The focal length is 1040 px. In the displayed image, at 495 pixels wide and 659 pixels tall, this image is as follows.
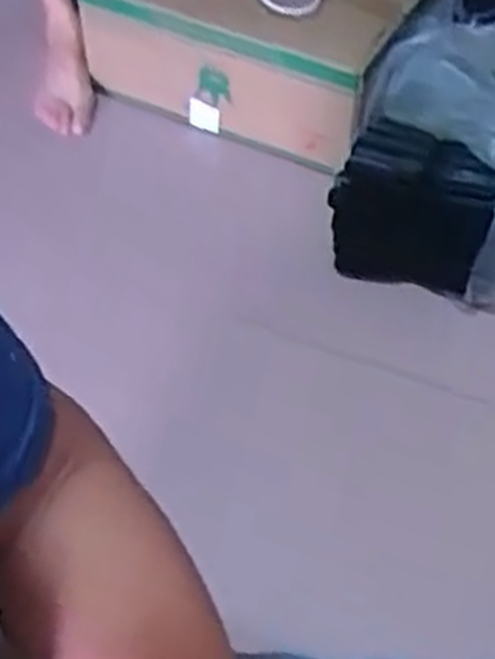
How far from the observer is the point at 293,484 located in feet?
4.81

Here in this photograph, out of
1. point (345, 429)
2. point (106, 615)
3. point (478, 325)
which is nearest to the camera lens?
point (106, 615)

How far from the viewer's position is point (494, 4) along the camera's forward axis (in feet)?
4.27

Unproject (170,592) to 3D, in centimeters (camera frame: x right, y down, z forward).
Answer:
(-3.0, 10.3, 40.9)

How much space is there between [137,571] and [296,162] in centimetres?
108.3

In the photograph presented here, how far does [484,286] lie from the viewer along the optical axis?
1.27m

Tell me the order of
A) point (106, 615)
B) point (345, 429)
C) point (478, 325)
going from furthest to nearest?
point (345, 429) > point (478, 325) > point (106, 615)

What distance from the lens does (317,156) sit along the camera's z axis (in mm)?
1386

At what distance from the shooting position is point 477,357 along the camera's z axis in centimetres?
126.1

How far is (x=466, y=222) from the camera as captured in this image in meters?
1.24

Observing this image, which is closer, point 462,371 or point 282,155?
point 462,371

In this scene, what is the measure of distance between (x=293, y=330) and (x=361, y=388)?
0.13 m

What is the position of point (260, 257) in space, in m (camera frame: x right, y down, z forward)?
(0.019, -0.105, 1.521)

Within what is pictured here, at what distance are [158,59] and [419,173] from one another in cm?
41.4

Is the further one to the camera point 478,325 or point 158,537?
point 478,325

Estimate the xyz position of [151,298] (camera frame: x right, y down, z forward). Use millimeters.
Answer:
(-152, -48, 1689)

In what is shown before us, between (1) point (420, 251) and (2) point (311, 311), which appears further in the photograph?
(2) point (311, 311)

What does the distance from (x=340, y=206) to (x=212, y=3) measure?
309 mm

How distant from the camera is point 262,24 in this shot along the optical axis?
1.35 metres

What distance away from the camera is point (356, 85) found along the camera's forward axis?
128.2 centimetres

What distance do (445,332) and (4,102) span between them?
1040 mm

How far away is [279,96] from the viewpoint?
1.38 metres

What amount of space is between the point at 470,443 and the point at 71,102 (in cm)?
72.8
